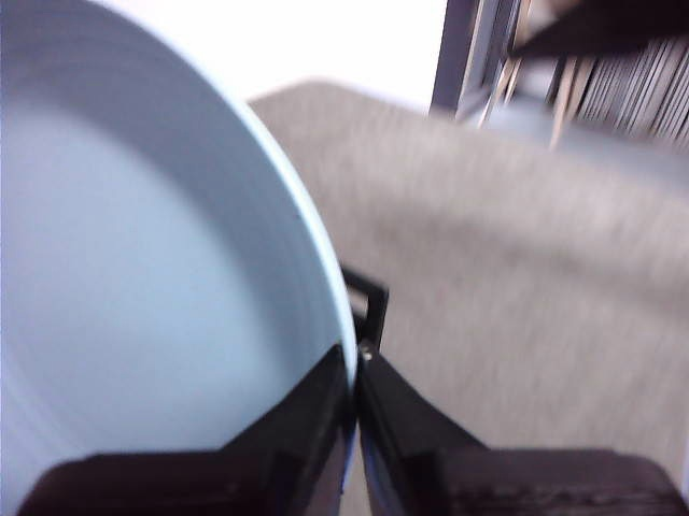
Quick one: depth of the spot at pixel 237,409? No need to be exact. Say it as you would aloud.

sixteen centimetres

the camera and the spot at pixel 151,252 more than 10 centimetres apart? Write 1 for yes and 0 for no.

1

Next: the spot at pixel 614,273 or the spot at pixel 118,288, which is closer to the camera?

the spot at pixel 118,288

